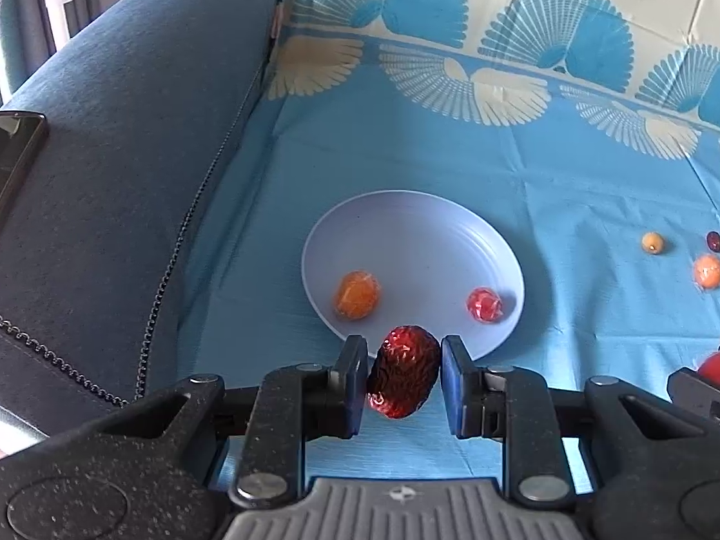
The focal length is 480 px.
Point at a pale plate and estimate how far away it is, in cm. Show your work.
Position in the image: (413, 225)
Opposite edges: (301, 268), (523, 276)
Size in the image = √((523 - 301)² + (276 - 268)²) = 222 px
Real size ≈ 20.0 cm
Depth = focal length · real size / size in the image = 480 · 20.0 / 222 = 43.2 cm
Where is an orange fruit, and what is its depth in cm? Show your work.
Position in the image: (357, 294)
Opposite edges: (349, 320), (367, 272)
Size in the image = √((367 - 349)² + (320 - 272)²) = 51 px
Real size ≈ 4.1 cm
Depth = focal length · real size / size in the image = 480 · 4.1 / 51 = 38.6 cm
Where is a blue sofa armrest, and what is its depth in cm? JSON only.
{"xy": [118, 160], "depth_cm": 29.4}
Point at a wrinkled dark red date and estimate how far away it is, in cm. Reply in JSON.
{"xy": [404, 370], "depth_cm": 13.8}
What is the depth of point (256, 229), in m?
0.43
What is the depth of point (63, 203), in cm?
24.3
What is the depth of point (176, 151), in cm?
36.6
